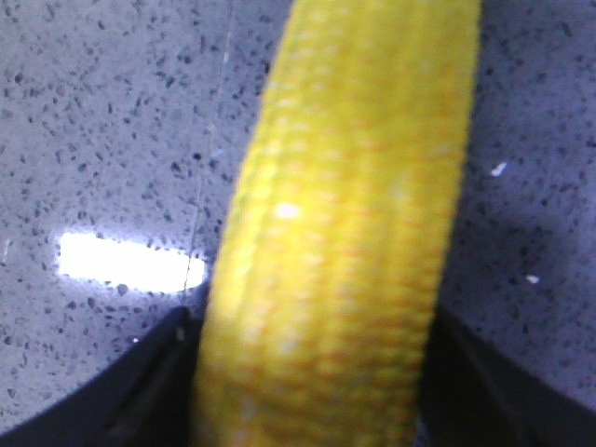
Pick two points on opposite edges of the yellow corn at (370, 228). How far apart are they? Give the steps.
True size ≈ 4.5 cm
Opposite edges: (233, 203), (447, 243)
Size in pixels = √((447 − 233)² + (243 − 203)²) = 218 px
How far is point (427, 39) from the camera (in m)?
0.088
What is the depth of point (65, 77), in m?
0.128
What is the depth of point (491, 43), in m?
0.123
